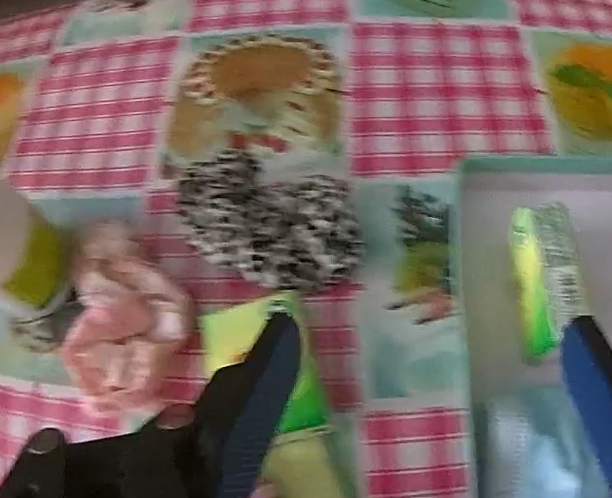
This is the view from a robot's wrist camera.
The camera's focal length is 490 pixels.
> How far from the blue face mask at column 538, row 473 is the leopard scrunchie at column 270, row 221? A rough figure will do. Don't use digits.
One hundred sixty-three millimetres.
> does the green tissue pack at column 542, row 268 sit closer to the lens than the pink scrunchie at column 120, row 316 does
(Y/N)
Y.
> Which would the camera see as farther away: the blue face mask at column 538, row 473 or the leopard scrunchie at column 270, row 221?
The leopard scrunchie.
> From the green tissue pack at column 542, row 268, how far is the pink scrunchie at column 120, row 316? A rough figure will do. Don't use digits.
One hundred ninety millimetres.
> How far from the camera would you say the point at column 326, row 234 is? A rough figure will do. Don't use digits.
Two hundred twenty-three millimetres.
